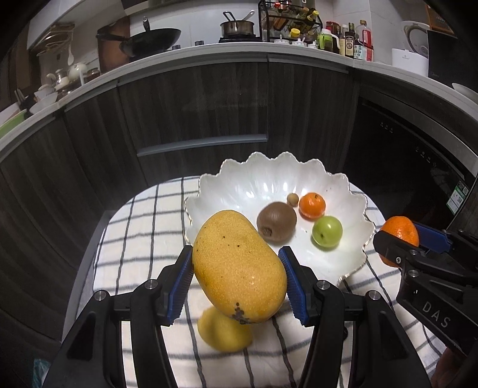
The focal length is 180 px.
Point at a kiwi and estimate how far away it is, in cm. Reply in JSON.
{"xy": [276, 221], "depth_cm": 25.7}
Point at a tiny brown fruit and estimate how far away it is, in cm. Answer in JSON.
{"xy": [292, 199], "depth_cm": 32.5}
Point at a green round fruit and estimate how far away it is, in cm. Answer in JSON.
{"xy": [327, 231], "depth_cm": 23.9}
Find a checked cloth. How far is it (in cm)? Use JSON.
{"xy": [143, 215], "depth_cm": 34.9}
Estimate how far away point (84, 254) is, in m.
0.707
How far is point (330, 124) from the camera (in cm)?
69.4
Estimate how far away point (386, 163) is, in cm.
50.2
